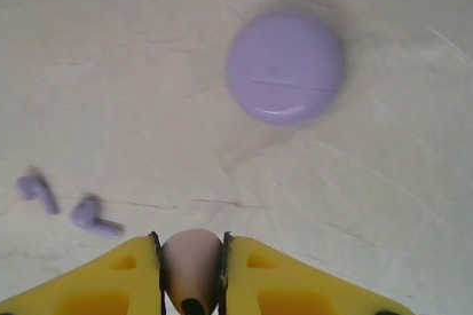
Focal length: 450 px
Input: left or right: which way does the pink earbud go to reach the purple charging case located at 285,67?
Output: right
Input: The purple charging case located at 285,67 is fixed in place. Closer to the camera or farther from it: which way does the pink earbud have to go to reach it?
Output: farther
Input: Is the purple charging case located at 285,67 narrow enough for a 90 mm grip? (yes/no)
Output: yes
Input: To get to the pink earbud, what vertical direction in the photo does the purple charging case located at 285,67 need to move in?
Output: down
